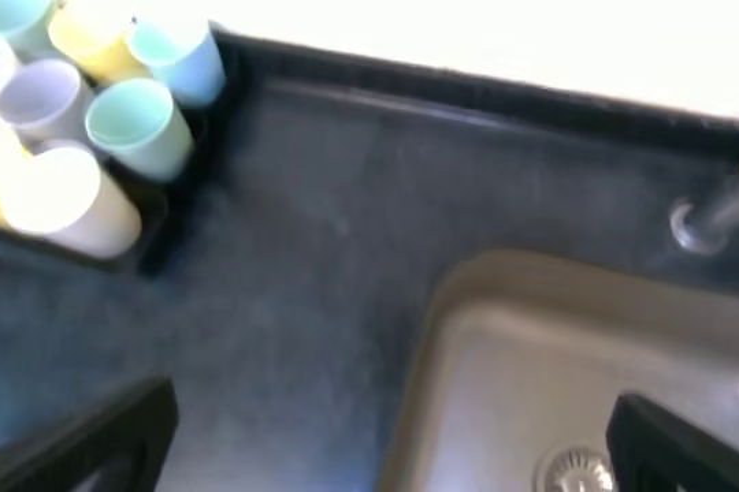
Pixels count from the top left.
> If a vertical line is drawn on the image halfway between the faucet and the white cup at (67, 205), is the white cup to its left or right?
Left
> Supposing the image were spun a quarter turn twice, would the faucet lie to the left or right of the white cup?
Left
